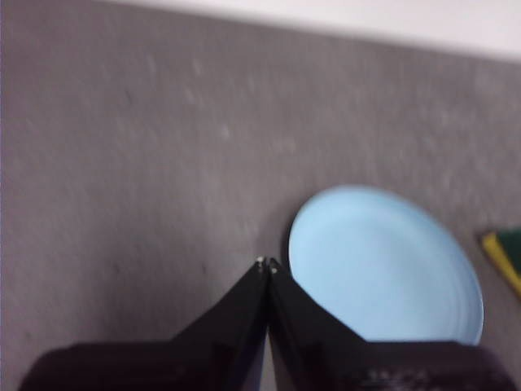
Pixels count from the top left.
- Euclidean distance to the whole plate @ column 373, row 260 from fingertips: 0.29 m
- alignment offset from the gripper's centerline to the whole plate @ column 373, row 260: right: 0.11 m, then down: 0.13 m
